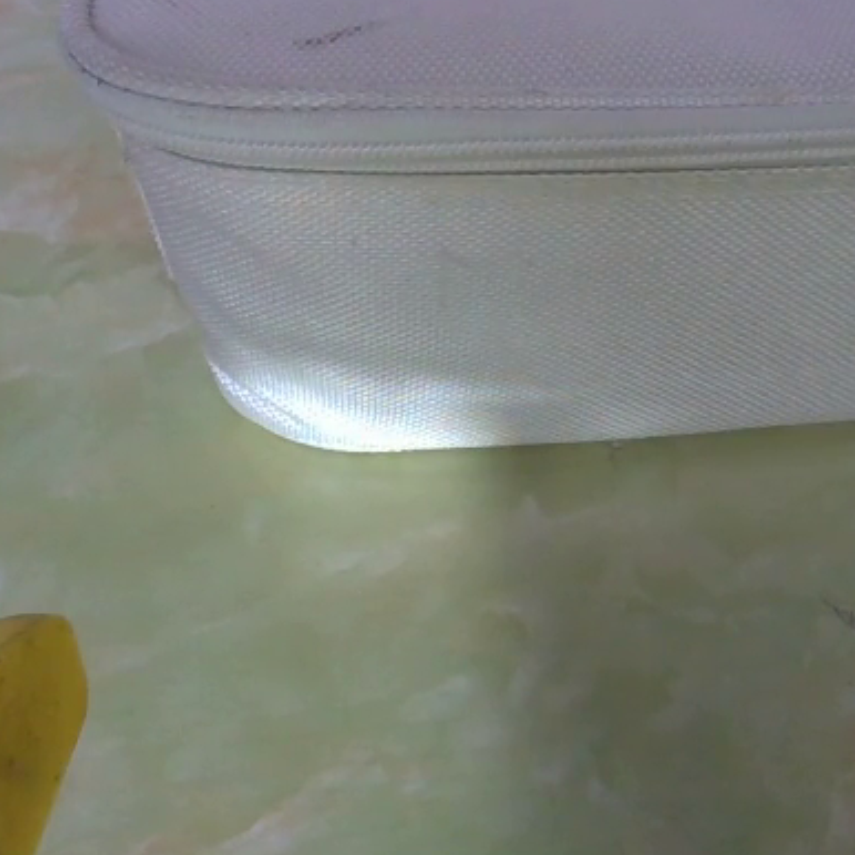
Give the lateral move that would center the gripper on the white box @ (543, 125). The sideways correction needed to align the end effector with the white box is 4 mm to the right.
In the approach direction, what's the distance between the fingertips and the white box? In the pointing direction, the distance still to close between the jaws and the white box is 66 mm.
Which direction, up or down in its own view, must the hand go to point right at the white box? To face the white box head-on, the arm should shift in its camera frame up.
